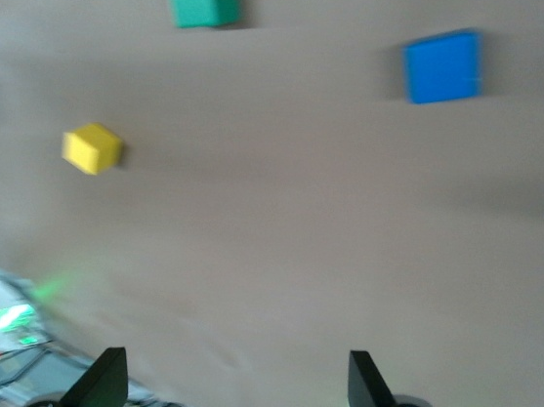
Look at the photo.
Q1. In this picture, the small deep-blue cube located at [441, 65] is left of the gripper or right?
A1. right

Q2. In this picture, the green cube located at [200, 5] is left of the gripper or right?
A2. left

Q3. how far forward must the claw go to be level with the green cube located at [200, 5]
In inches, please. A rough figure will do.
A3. 9

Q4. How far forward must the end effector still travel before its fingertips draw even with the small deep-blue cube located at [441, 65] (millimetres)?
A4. 159

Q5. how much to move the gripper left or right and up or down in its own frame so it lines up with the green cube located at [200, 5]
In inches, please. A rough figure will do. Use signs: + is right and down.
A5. (-2, -9)

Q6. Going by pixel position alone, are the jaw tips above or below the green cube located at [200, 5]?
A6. below

